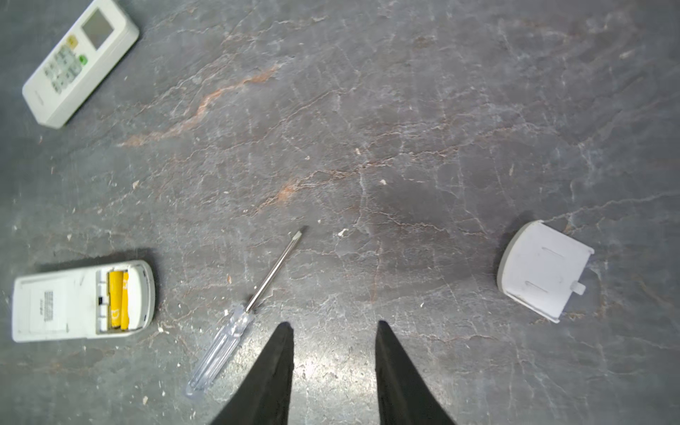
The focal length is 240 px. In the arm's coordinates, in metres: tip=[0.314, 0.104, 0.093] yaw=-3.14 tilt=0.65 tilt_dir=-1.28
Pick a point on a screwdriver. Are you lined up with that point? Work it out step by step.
Screwdriver: pixel (227, 338)
Spot straight below the gripper: (355, 294)
Gap right in the image ≈ -0.103 m
Gap up in the image ≈ -0.036 m
Image right, in the arm's axes = (cos(yaw), sin(yaw)) = (cos(-3.14), sin(-3.14)) = (-1.000, -0.002)
Image up, in the arm's axes = (-sin(yaw), cos(yaw)) = (0.002, -1.000)
Move = gap right * image right + gap up * image up = -0.103 * (-1.000, -0.002) + (-0.036) * (0.002, -1.000) = (0.103, 0.036) m
Target = tip + move = (0.314, 0.104) + (0.103, 0.036) = (0.417, 0.140) m
Distance to move = sqrt(0.103^2 + 0.036^2) = 0.109 m
Lined up (within 0.02 m)? 0.109 >= 0.02, so no
